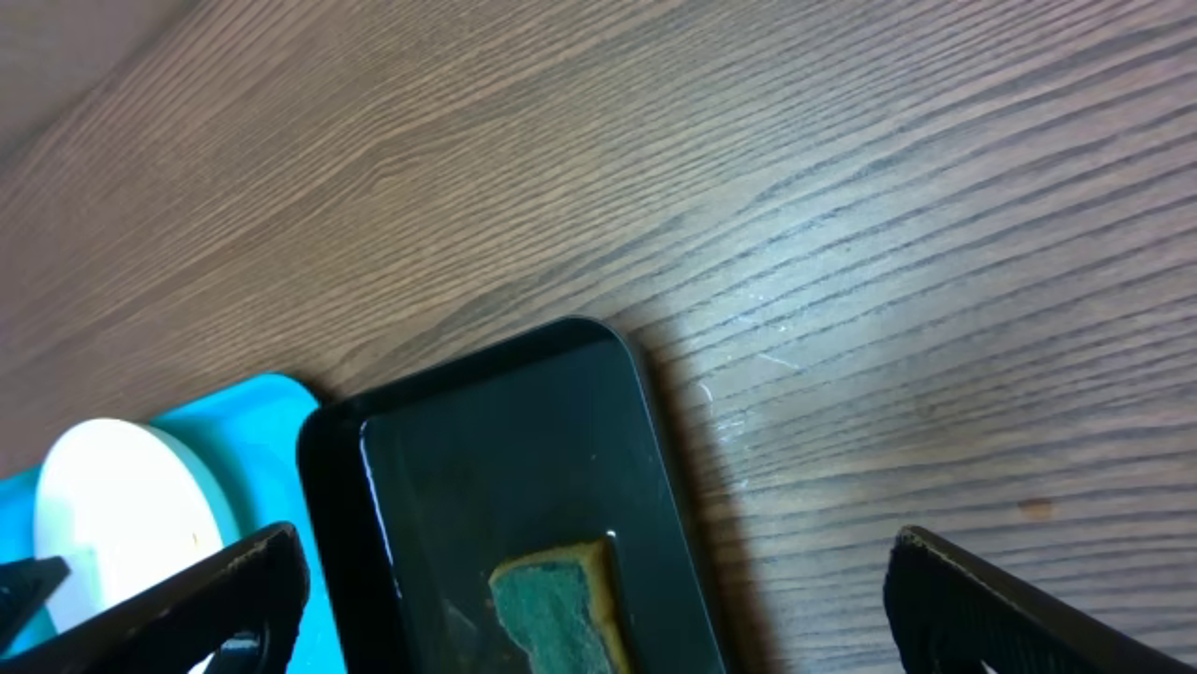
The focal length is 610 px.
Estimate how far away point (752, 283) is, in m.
0.26
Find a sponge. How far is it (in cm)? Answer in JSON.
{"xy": [558, 609], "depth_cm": 25.6}
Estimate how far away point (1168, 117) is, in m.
0.20
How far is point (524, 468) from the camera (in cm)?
29.3
